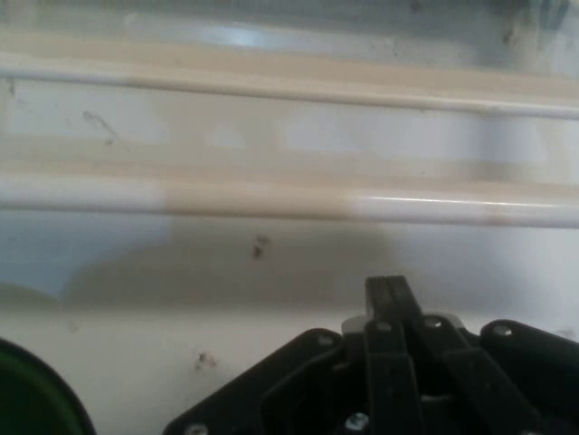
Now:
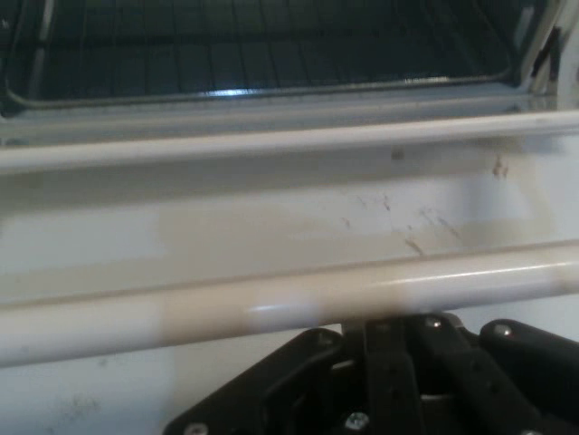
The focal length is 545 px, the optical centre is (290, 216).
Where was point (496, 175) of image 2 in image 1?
[506, 43]
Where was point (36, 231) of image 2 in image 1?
[51, 20]
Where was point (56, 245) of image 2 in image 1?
[69, 36]
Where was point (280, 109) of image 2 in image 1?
out of view
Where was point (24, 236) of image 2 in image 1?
[39, 22]
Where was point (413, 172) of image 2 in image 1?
[427, 27]
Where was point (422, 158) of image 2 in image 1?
[438, 14]
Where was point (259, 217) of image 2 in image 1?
[269, 44]
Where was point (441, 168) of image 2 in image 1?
[454, 27]
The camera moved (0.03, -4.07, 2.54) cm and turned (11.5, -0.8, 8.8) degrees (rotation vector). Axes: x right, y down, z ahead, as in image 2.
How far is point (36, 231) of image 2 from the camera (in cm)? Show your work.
Same point in image 1: (51, 20)
Lens distortion: small
Corrected for the turn = (51, 20) rotated by (-11.5, 0.8, -8.8) degrees = (52, 173)
Disparity in y = 173 − 231 = -58 px
Pixels from centre = 173 − 216 = -43 px
Depth = (focal length × move down − pixels from centre × move ahead) ÷ disparity = (545 × (-4.07) − (-43) × 2.54) ÷ (-58) = (-2218.15 − (-109.22)) ÷ (-58) = -2108.93 ÷ (-58) = 36.4 cm
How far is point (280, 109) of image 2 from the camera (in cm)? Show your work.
Same point in image 1: out of view, so can't triangulate
Depth ≈ 41.1 cm
